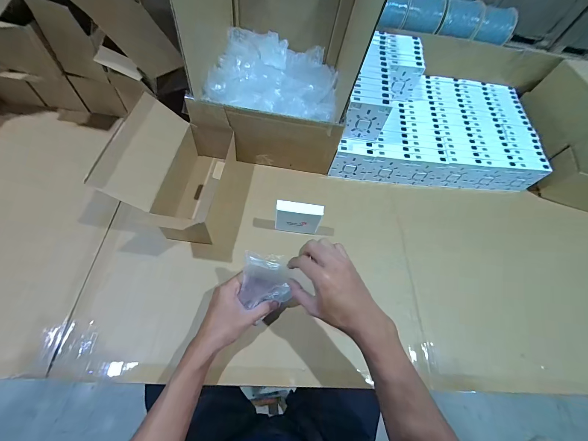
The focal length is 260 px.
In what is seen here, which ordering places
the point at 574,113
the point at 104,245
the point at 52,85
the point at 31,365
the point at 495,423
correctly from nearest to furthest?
the point at 31,365 < the point at 104,245 < the point at 52,85 < the point at 574,113 < the point at 495,423

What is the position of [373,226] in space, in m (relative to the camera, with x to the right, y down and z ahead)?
(0.225, 0.016, 0.726)

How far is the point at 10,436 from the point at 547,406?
7.121ft

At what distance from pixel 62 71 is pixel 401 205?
0.825m

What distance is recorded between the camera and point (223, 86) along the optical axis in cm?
49.5

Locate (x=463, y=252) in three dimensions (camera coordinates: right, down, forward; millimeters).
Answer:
(569, 108, 856)

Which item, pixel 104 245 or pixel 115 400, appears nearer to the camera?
pixel 104 245

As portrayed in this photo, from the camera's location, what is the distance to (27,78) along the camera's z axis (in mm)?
510

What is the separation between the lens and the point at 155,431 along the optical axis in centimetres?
31.1

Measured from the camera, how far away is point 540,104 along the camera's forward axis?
2.310ft

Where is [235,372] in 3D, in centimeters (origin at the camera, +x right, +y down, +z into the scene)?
(-9.3, 24.0, 40.3)

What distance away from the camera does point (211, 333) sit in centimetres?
36.8

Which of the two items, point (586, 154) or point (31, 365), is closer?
point (31, 365)

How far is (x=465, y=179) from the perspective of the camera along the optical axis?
631 mm

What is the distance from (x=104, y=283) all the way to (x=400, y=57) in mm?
758

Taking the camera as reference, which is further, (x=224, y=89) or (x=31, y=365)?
(x=224, y=89)

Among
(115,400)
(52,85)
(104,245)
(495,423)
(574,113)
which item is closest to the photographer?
(104,245)

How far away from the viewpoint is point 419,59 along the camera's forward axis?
1.941 feet

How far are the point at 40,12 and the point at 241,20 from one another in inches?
14.43

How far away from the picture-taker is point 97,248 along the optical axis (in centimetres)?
46.8

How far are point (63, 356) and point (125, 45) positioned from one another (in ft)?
1.636

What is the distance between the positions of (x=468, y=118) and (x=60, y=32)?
89.4 cm

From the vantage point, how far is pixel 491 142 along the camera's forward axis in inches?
24.68
